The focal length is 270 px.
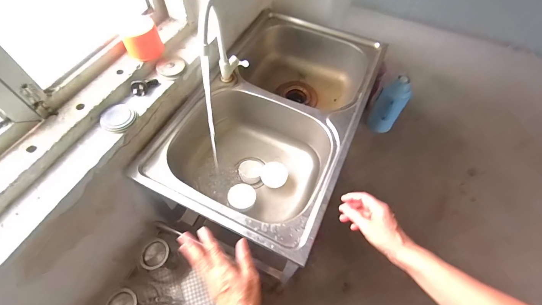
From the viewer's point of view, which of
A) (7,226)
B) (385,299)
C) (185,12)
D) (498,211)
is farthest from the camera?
(498,211)

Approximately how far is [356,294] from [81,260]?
1.14m

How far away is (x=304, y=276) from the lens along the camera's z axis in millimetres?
1354

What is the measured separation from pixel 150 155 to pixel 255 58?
508 millimetres

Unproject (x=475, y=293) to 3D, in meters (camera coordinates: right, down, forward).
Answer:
(0.264, 0.182, 0.355)

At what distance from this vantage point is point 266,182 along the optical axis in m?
0.81

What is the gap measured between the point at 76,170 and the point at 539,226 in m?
2.26

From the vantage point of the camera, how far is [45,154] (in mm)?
548

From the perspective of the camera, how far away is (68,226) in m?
0.59

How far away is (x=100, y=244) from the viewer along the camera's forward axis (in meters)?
0.69

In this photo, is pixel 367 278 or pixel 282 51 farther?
pixel 367 278

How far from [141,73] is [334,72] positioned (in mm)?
688

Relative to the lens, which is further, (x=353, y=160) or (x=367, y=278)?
(x=353, y=160)

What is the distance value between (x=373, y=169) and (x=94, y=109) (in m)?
1.58

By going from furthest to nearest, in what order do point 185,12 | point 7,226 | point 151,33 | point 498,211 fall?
point 498,211 → point 185,12 → point 151,33 → point 7,226

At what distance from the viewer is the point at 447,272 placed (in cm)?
38.2

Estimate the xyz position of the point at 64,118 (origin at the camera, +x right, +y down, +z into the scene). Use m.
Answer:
(-0.468, -0.078, 0.601)

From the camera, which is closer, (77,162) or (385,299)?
(77,162)

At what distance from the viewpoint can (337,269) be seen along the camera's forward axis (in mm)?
1321

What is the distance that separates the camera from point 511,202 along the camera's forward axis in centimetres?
163.7

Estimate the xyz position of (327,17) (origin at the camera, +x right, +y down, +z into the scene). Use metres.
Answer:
(0.234, -0.561, 1.115)

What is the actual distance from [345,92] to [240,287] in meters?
0.81

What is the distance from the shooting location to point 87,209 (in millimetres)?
639
